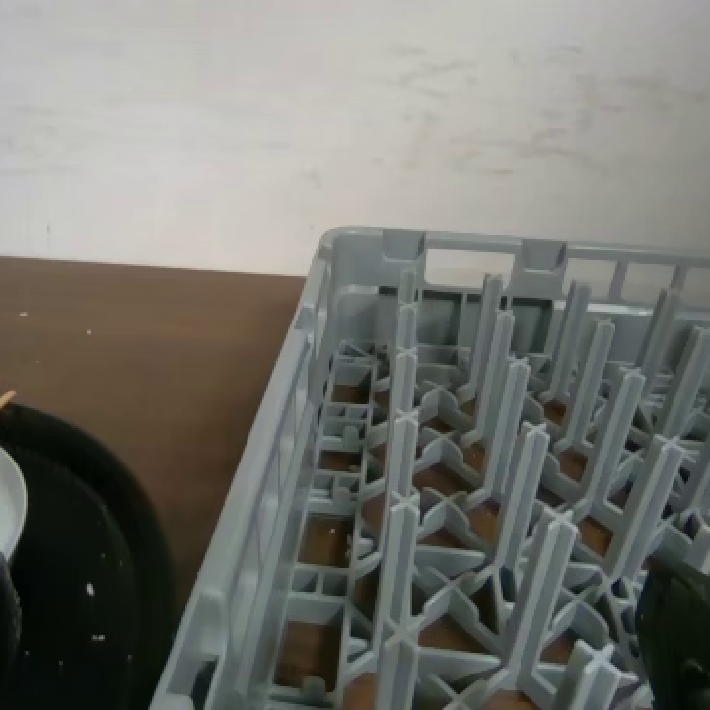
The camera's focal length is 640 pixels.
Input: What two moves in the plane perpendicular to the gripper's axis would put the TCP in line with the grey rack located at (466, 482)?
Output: 8.1 cm to the right, 14.2 cm down.
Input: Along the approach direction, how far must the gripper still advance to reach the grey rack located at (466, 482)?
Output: 22.4 cm.
